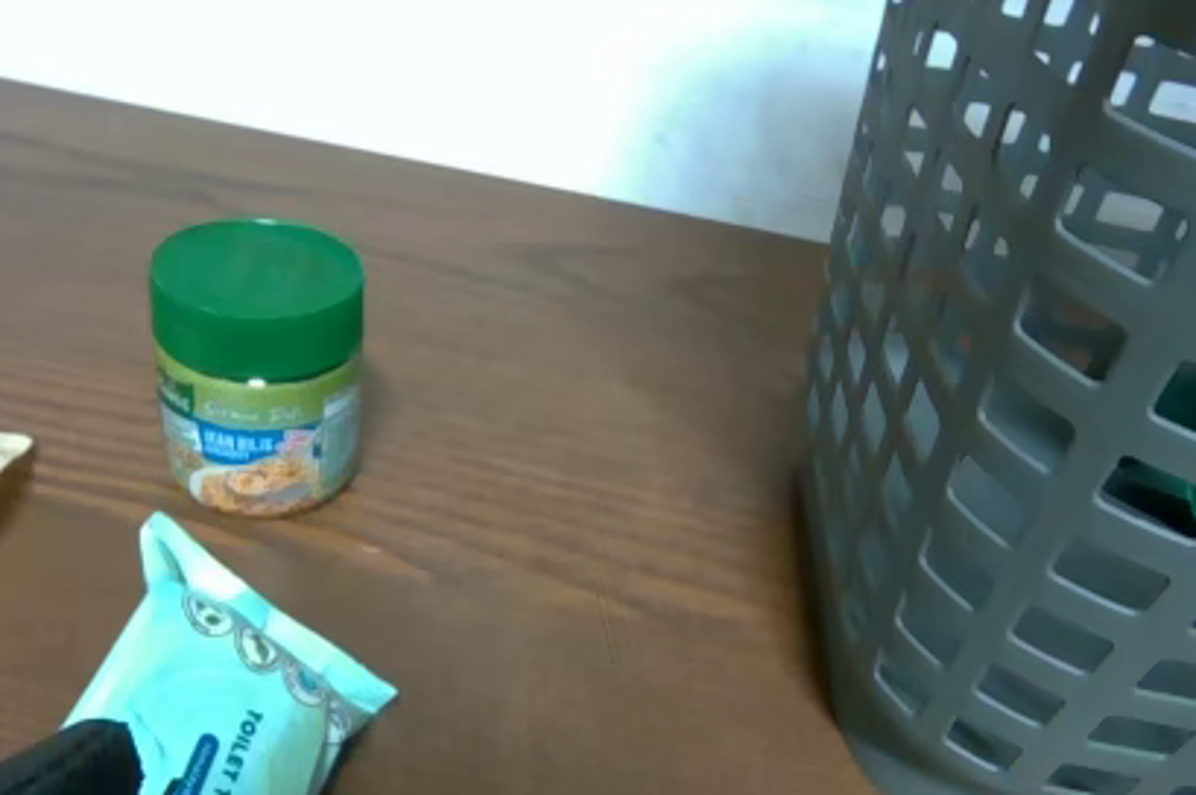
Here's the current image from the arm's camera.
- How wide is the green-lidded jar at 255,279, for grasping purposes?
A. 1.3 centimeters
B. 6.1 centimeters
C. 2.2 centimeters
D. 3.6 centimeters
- B. 6.1 centimeters
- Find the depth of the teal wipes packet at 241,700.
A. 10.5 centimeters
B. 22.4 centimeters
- B. 22.4 centimeters
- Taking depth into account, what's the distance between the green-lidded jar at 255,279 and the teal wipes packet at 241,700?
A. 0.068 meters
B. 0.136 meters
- B. 0.136 meters
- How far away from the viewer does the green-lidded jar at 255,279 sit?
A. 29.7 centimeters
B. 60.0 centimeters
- A. 29.7 centimeters
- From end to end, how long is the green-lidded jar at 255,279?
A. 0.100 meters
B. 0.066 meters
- A. 0.100 meters
